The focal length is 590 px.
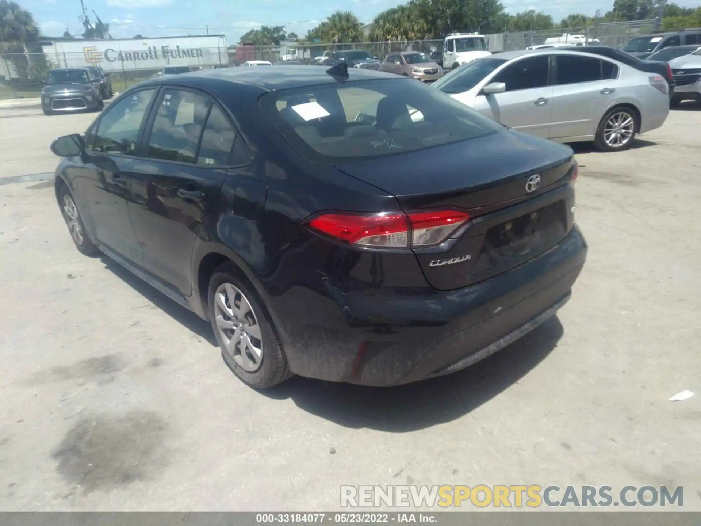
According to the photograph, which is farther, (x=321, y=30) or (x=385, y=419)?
(x=321, y=30)

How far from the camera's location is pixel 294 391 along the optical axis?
3537 millimetres

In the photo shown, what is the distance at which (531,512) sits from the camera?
2586mm

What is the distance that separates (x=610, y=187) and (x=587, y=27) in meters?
30.3

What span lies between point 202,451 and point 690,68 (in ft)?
50.1

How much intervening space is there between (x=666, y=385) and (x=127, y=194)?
146 inches

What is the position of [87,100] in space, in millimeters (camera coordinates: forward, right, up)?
(21828, -9638, 5954)

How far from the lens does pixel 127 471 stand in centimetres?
295

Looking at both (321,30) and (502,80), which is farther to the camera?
(321,30)

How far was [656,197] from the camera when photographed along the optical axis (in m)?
6.86

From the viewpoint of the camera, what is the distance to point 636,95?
920 centimetres

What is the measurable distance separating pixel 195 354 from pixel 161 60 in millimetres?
50419

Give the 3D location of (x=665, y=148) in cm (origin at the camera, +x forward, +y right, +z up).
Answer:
(966, 511, 187)

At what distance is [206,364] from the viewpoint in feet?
12.7

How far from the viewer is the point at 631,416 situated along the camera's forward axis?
10.2 ft

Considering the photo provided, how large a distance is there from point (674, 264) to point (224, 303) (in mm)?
3743

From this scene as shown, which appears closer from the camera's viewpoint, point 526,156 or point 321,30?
point 526,156

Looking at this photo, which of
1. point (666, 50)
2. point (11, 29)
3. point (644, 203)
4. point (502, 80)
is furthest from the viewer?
point (11, 29)

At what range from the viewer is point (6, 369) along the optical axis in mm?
3965

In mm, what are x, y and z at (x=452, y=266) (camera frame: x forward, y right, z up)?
(2732, 470, -18)

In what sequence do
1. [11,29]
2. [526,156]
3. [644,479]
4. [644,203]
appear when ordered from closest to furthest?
[644,479], [526,156], [644,203], [11,29]

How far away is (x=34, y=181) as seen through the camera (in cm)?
964

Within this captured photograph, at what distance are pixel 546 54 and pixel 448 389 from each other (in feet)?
24.1
